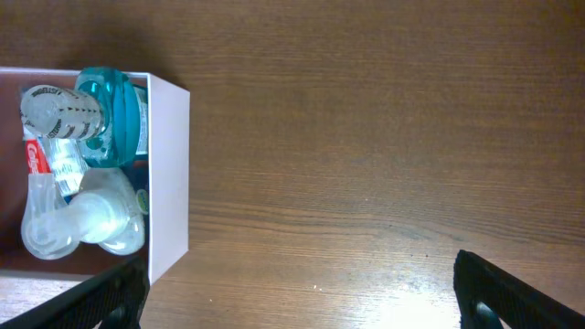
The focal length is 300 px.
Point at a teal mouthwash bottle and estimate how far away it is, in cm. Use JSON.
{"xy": [96, 114], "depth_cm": 20.4}
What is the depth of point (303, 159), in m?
0.35
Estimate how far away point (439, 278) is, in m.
0.35
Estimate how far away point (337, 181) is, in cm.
34.6
